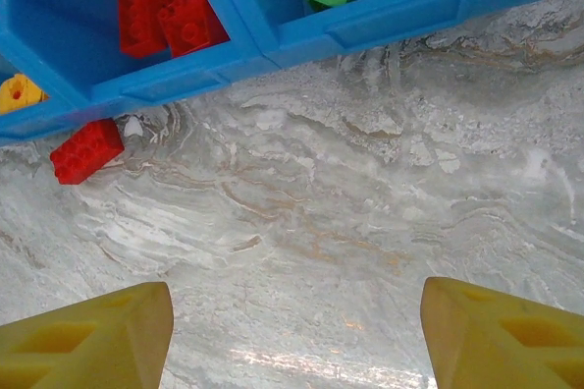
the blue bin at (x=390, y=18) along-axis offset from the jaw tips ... 0.14 metres
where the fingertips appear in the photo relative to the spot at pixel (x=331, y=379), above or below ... Above
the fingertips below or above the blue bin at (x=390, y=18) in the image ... Below
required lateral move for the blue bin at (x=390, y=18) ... Right
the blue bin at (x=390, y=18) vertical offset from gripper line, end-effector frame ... 0.05 metres up
